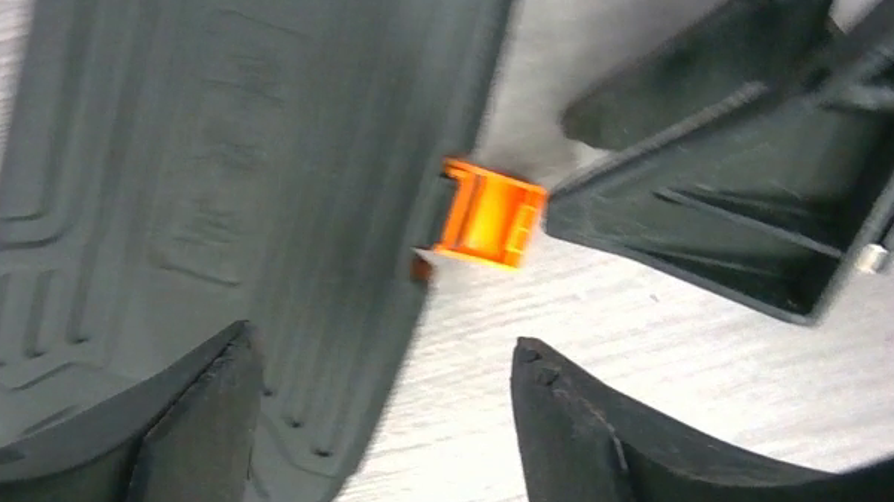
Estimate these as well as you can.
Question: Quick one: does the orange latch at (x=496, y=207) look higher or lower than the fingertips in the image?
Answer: Higher

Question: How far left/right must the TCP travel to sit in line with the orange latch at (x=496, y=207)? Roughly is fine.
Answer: Right: 4 cm

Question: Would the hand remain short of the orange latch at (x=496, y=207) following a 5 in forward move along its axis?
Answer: No

